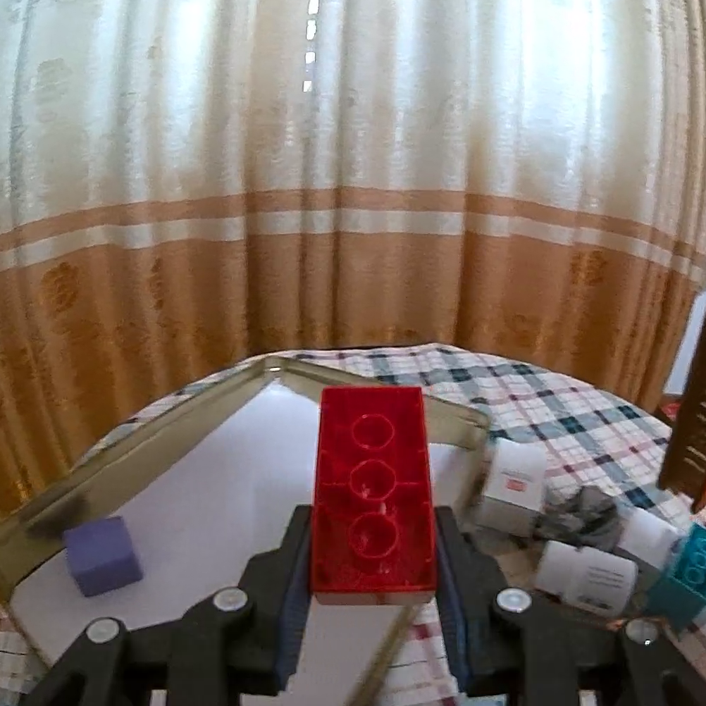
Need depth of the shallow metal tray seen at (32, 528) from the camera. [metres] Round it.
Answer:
0.18 m
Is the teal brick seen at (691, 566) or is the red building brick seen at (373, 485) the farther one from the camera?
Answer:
The teal brick
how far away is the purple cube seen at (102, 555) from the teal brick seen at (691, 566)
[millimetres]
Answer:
327 mm
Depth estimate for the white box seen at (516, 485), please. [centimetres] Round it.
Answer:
27 cm
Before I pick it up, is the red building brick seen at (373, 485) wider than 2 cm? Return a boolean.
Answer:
True
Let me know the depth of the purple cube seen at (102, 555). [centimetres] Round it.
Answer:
19 cm
